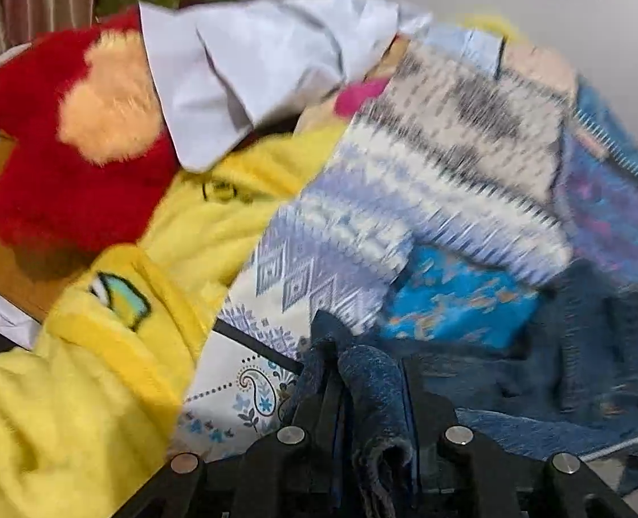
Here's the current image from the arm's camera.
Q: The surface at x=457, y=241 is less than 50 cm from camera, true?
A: yes
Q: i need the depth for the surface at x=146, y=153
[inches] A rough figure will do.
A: Roughly 10 in from the viewpoint.
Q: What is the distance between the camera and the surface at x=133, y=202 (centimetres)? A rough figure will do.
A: Close to 25 cm.
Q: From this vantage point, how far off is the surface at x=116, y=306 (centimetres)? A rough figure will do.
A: I'd estimate 17 cm.
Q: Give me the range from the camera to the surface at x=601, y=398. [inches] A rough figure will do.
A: The depth is 7 in.
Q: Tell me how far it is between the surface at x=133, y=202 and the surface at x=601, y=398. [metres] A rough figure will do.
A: 0.38 m
